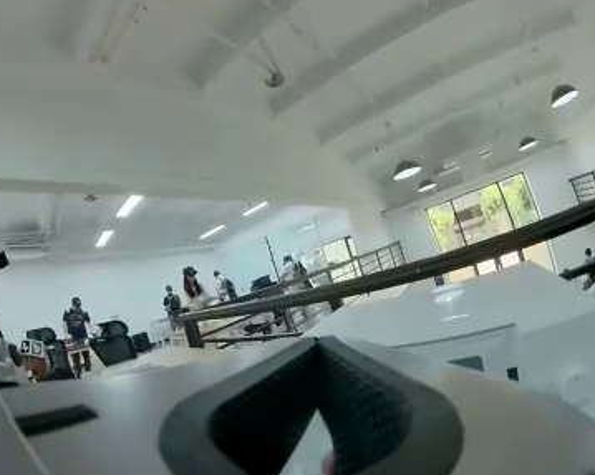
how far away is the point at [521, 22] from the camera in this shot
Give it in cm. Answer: 224.2
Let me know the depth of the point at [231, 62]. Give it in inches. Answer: 95.7
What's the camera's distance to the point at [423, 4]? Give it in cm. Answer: 220.6
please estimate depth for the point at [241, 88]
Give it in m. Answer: 3.111
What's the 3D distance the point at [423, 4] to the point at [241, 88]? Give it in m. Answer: 2.729
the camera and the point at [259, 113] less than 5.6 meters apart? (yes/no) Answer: yes
